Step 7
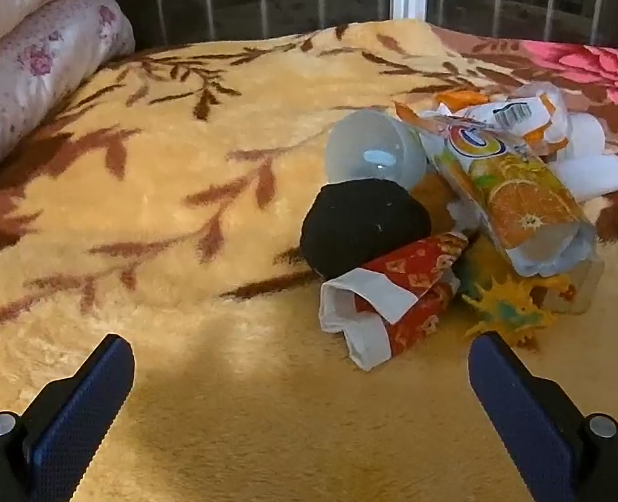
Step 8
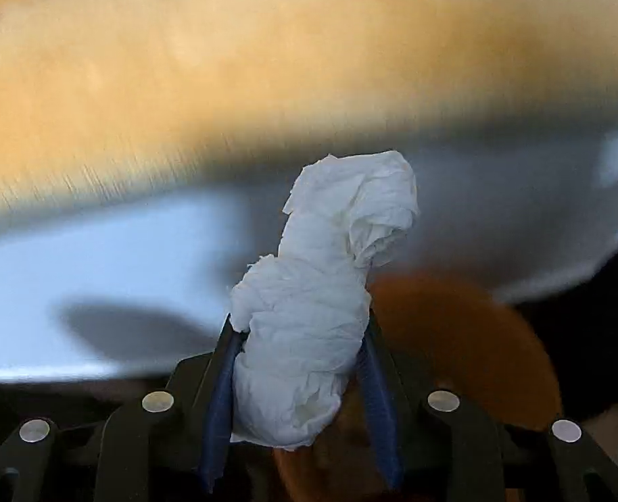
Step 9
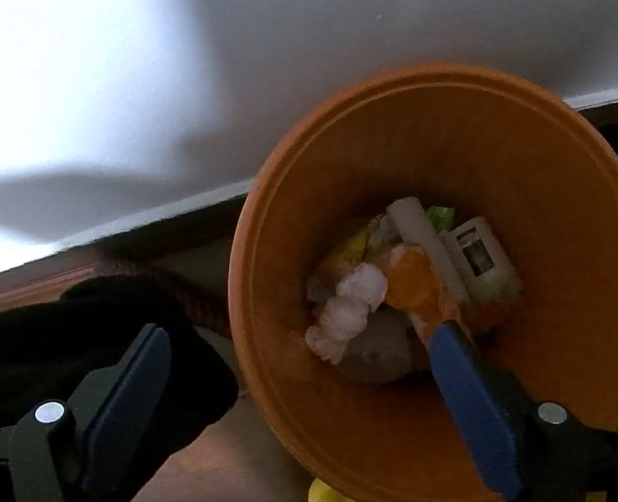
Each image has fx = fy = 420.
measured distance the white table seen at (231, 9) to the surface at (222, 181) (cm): 17.1
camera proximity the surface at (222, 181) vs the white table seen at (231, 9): white table seen at (231, 9)
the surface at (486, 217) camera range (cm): 33.0
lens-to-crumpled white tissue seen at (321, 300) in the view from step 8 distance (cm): 10.1
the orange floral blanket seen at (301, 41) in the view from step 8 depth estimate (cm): 15.6
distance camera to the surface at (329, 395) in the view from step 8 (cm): 9.5
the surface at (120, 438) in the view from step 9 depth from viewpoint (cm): 7.6
